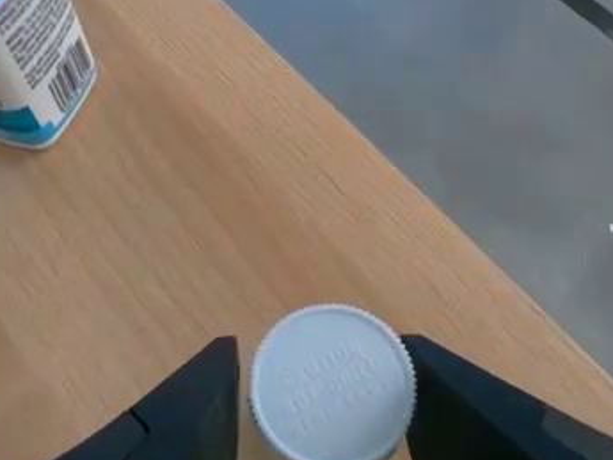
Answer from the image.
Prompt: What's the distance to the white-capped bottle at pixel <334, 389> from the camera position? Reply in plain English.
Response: It's roughly 84 millimeters from the lens.

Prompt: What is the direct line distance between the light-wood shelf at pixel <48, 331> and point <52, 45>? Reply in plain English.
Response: Close to 75 millimeters.

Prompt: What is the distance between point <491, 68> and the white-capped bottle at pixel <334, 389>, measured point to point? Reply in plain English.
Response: Close to 1520 millimeters.

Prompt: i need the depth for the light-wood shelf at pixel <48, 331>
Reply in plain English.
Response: The camera is 148 millimeters from the light-wood shelf at pixel <48, 331>.

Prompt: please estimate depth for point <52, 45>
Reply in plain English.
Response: It's roughly 148 millimeters from the lens.

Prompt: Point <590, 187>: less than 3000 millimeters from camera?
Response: yes

